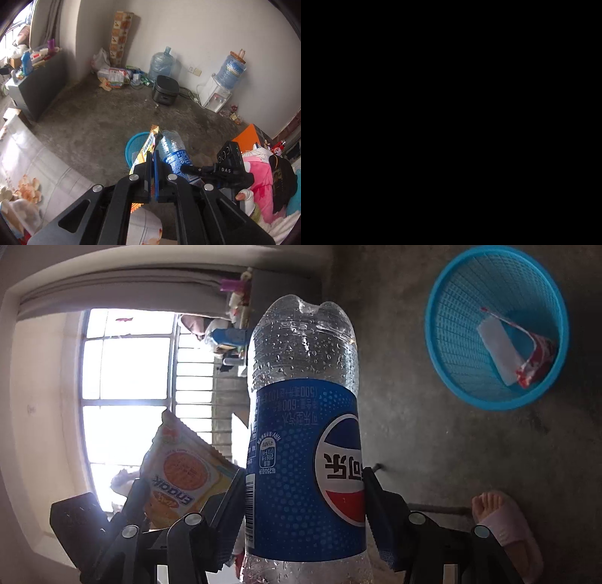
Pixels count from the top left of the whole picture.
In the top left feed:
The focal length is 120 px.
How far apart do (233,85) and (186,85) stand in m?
0.650

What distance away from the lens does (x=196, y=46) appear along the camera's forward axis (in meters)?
1.043

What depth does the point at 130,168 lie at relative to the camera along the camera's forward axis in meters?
0.689

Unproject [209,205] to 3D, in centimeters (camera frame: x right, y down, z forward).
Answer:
(3.4, 4.6, 4.9)

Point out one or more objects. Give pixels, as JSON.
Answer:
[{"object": "yellow-orange biscuit wrapper", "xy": [148, 145]}]

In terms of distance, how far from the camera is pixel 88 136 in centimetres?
73.4

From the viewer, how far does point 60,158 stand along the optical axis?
57.2 centimetres

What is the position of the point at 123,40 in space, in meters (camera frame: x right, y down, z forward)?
(-0.311, -1.002, 1.046)

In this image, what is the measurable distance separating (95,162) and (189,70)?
142.4 cm

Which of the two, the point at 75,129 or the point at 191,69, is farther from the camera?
the point at 191,69

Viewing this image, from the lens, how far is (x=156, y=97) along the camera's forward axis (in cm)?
108.5

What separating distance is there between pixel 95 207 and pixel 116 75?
1241 millimetres

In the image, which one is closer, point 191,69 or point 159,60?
point 159,60

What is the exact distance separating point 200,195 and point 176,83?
117.5 centimetres

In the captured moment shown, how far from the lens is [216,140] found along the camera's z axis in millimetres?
1065

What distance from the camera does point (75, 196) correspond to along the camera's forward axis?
0.523ft

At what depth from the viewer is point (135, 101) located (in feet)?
3.500
